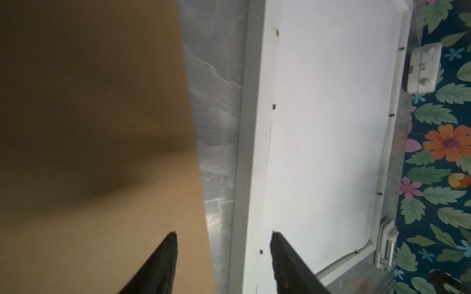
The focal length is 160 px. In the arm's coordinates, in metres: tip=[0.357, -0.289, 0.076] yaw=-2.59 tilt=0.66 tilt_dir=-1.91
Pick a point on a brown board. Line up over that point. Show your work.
Brown board: pixel (100, 186)
Where the gripper would land: (190, 205)
Offset right in the image ≈ -0.062 m
Offset up in the image ≈ 0.027 m
Image right, in the arm's axes = (cos(yaw), sin(yaw)) = (cos(-2.59), sin(-2.59)) = (-0.852, -0.524)
Image up, in the arm's axes = (-sin(yaw), cos(yaw)) = (0.524, -0.852)
Move = offset right × image right + offset up × image up = -0.062 × (-0.852, -0.524) + 0.027 × (0.524, -0.852) = (0.067, 0.009) m
Goal = tip + move = (0.357, -0.289) + (0.067, 0.009) = (0.424, -0.280) m
Distance to move = √(0.067² + 0.009²) = 0.068 m
Lined up before the move (within 0.02 m)? 0.068 ≥ 0.02, so no
